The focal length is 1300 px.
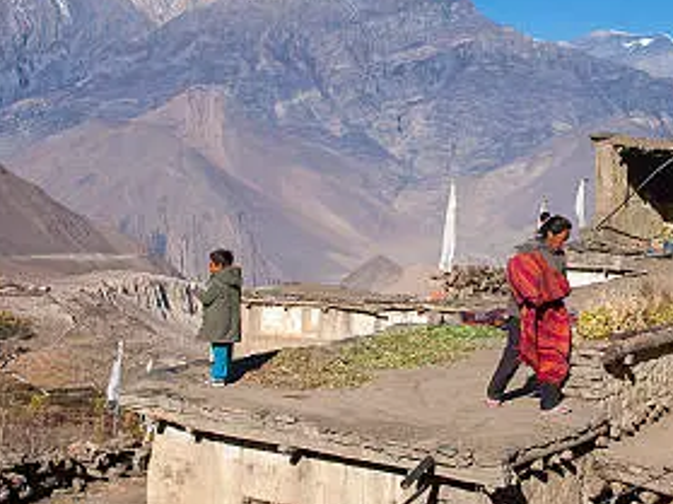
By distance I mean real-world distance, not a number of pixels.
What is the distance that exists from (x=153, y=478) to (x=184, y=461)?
0.32 m

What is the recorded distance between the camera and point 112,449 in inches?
793

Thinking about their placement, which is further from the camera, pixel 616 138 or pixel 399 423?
pixel 616 138

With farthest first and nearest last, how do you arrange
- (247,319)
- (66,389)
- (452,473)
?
(66,389), (247,319), (452,473)

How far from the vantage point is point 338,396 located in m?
11.8

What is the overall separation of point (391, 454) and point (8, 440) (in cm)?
2574

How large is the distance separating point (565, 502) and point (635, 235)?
16948mm

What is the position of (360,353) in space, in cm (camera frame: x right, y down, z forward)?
(26, 107, 1380)

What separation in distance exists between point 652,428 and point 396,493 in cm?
427

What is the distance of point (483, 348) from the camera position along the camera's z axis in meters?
14.4

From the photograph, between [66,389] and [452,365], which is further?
[66,389]

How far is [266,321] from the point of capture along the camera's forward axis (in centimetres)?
2381

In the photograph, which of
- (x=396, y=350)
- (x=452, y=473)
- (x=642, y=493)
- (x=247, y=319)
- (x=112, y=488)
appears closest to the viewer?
(x=452, y=473)

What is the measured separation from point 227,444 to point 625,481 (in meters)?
3.48

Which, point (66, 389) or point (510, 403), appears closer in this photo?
point (510, 403)

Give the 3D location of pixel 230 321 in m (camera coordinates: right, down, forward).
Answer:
(-0.94, 0.63, 11.94)

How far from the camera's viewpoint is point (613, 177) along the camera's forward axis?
87.1ft

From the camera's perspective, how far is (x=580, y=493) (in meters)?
11.1

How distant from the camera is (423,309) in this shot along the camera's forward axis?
21894mm

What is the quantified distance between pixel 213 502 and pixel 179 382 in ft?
4.33

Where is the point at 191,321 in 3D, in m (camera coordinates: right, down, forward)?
(-8.18, 3.96, 75.85)

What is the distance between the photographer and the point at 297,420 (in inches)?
416

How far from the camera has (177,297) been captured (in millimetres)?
80541
